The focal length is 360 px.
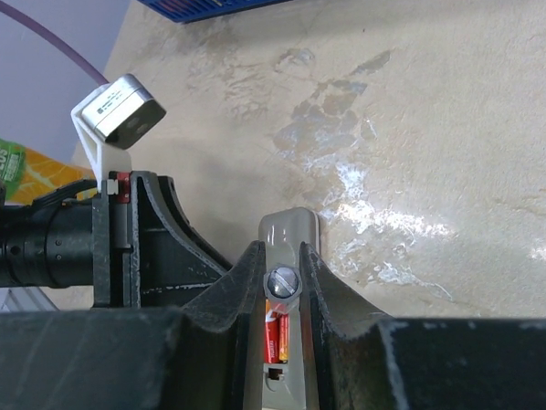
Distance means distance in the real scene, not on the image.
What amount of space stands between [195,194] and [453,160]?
0.24 m

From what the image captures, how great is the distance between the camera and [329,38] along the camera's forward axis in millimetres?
303

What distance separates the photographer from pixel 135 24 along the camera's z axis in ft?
2.03

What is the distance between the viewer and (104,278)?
21.8 centimetres

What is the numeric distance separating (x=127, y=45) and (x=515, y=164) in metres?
0.62

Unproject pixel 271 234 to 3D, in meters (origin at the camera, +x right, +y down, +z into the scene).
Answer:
(-0.001, 0.021, 0.263)

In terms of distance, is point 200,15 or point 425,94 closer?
point 425,94

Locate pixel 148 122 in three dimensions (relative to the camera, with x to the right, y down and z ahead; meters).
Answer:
(-0.085, -0.056, 0.250)

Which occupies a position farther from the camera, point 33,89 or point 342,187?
point 33,89

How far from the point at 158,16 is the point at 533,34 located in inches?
20.66

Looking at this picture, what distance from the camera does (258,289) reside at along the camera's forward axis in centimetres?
9.7

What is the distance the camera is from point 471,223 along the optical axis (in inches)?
7.56

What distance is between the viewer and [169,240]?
233 mm

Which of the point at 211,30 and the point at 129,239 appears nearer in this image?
the point at 129,239

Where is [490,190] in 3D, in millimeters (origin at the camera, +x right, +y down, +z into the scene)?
(119, -8, 190)

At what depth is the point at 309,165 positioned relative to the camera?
0.28 meters

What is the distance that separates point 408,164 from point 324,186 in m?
0.06

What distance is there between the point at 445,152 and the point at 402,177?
0.03 metres

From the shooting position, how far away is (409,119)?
234 mm

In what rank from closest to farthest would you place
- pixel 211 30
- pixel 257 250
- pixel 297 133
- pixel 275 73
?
1. pixel 257 250
2. pixel 297 133
3. pixel 275 73
4. pixel 211 30

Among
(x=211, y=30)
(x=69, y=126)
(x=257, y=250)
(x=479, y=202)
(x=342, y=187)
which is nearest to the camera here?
(x=257, y=250)

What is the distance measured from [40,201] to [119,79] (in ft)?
0.31

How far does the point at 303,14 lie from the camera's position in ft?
1.10
